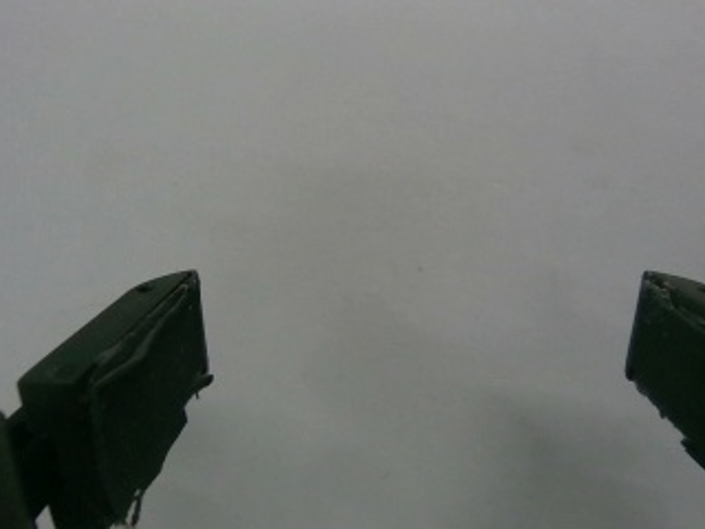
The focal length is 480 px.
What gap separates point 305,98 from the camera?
0.643 ft

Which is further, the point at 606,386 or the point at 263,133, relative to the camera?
the point at 263,133

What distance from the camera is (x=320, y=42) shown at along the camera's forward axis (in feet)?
0.709

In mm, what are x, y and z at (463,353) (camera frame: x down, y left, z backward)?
(26, -33, -138)

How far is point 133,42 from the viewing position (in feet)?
0.712

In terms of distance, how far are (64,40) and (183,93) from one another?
7.0 centimetres

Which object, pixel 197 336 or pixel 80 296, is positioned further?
pixel 80 296

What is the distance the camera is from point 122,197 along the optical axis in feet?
0.558

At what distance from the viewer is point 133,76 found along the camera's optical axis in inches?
8.06

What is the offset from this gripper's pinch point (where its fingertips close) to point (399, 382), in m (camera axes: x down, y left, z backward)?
(0.025, 0.000, -0.022)

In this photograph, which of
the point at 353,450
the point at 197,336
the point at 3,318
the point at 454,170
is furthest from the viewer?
the point at 454,170

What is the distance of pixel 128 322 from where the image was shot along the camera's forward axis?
0.237ft

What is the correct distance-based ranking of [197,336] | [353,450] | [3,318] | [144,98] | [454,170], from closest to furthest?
[197,336] → [353,450] → [3,318] → [454,170] → [144,98]

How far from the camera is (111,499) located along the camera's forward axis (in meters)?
0.064

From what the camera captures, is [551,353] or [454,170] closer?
[551,353]

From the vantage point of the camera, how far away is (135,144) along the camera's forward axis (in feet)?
0.603

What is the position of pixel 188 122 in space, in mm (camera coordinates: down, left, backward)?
(-56, 64, -190)

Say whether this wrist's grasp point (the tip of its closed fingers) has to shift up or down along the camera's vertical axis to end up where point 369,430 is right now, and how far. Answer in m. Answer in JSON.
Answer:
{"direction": "down", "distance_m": 0.036}

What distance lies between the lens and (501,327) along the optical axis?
0.466 feet

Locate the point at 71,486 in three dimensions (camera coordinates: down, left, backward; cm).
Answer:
(2.8, 3.6, -6.2)

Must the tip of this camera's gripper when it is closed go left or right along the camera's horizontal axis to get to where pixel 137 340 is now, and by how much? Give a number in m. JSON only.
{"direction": "left", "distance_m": 0.045}

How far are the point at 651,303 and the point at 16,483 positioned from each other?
0.314 ft

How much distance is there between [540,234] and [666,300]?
0.271 feet

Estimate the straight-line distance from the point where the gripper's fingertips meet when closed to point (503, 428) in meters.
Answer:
0.047

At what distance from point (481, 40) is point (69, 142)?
0.178 meters

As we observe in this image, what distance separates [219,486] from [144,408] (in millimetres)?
61

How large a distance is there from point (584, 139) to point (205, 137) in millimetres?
146
